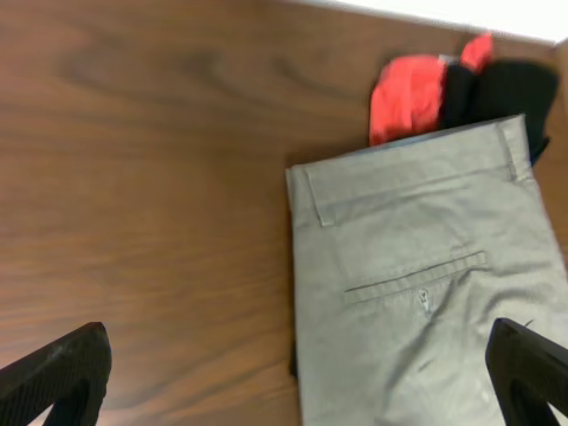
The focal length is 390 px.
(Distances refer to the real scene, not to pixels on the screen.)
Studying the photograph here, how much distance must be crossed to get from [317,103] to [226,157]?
10.1 cm

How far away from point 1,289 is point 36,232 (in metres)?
0.041

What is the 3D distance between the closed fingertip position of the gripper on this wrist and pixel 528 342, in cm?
5.2

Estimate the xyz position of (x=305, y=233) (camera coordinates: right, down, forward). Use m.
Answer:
(0.017, 0.016, 0.296)

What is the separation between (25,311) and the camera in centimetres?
25.5

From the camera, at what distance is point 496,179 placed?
12.60 inches

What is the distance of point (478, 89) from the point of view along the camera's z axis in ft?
1.200

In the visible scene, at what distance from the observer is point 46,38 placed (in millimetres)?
283

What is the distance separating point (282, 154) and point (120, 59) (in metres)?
0.146

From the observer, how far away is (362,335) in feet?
0.957

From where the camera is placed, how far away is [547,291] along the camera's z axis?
0.316m

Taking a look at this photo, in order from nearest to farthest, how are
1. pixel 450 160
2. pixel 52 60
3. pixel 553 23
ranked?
pixel 52 60 → pixel 450 160 → pixel 553 23

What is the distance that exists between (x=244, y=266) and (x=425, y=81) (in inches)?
9.83

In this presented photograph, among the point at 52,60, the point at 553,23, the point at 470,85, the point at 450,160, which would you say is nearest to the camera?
the point at 52,60

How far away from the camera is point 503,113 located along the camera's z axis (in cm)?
34.6

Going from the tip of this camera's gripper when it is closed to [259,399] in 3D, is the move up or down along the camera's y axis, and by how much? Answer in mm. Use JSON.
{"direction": "down", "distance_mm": 108}

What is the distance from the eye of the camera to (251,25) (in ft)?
1.112

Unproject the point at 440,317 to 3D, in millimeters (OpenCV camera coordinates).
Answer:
(125, 84, 302)

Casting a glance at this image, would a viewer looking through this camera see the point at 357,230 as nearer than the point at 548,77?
Yes

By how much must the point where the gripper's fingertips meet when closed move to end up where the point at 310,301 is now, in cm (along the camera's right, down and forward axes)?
(1.8, 3.2, 19.7)

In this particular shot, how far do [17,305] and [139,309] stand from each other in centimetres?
7.5

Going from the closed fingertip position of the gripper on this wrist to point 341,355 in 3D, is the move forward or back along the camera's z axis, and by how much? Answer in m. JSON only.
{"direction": "forward", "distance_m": 0.193}

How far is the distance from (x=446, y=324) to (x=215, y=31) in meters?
0.309

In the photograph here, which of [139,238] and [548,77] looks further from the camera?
[548,77]

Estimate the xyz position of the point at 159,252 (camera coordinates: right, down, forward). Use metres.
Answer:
(-0.092, 0.029, 0.287)

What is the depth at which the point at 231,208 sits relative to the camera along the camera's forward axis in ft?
1.013

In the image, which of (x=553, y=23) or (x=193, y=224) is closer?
(x=193, y=224)
